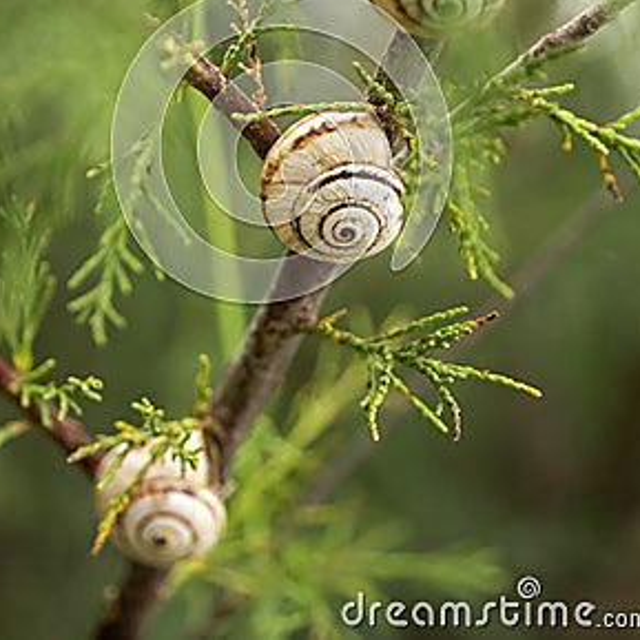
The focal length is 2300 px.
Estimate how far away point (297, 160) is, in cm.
24.7
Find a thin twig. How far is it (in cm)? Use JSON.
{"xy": [14, 388], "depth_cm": 29.7}
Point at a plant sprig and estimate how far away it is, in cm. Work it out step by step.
Location: (421, 362)
Endpoints: (315, 331), (541, 393)
Size in the image = sqrt((541 - 315)^2 + (393 - 331)^2) = 234 px
Physical size ≈ 2.7 cm
Depth = focal length * physical size / size in the image = 2300 * 2.7 / 234 = 26.5 cm
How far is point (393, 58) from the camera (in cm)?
25.9
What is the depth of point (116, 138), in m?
0.275
